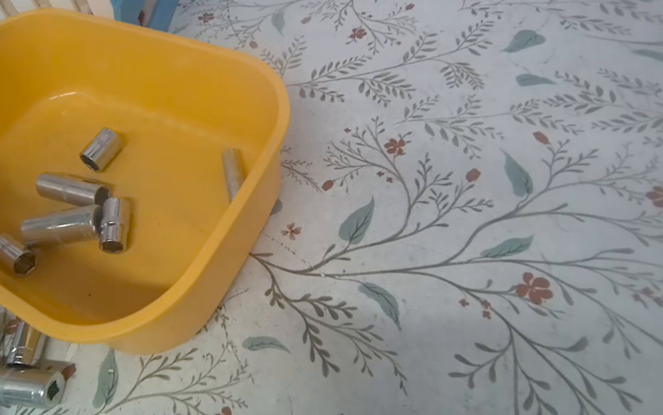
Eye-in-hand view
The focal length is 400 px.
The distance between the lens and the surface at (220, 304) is 21.1cm.
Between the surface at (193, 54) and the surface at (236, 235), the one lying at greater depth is the surface at (193, 54).
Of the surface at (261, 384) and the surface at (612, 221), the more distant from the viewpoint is the surface at (612, 221).
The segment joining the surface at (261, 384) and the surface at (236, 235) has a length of 7.1cm.
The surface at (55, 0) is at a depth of 26.3cm.
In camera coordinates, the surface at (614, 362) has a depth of 20.7cm.
